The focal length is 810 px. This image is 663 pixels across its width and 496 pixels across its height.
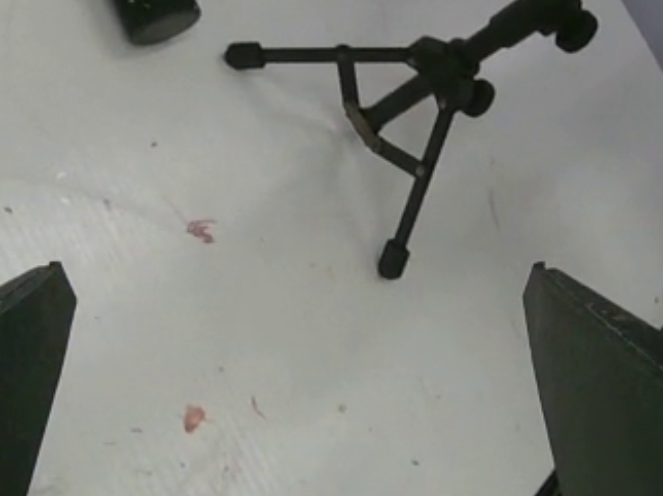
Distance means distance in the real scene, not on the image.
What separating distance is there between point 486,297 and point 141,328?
0.240 metres

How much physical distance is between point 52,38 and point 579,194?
0.409 m

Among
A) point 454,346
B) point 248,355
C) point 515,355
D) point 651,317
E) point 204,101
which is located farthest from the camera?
point 651,317

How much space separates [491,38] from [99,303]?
22.6 cm

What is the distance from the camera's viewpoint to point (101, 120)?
391 mm

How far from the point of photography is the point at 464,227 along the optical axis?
0.529m

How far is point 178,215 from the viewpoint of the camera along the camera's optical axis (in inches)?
15.82

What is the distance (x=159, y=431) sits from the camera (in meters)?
0.363

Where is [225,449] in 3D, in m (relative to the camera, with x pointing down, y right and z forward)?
(0.093, -0.049, 0.381)

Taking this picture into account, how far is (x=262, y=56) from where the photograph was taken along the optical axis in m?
0.444

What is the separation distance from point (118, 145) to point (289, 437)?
0.166 m

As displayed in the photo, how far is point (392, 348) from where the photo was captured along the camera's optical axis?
0.460 metres

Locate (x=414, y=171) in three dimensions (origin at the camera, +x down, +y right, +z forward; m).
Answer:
(-0.045, 0.048, 0.467)

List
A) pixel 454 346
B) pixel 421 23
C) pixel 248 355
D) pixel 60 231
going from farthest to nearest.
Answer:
pixel 421 23, pixel 454 346, pixel 248 355, pixel 60 231

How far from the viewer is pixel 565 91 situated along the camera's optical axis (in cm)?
65.7

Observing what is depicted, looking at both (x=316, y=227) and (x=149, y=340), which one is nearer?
(x=149, y=340)

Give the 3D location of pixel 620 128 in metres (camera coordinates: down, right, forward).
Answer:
(-0.104, 0.252, 0.696)

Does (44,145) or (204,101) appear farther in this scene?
(204,101)

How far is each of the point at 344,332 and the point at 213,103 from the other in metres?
0.143

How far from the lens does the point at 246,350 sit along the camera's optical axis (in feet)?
1.320

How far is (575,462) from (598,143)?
583mm

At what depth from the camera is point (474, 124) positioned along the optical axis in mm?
569
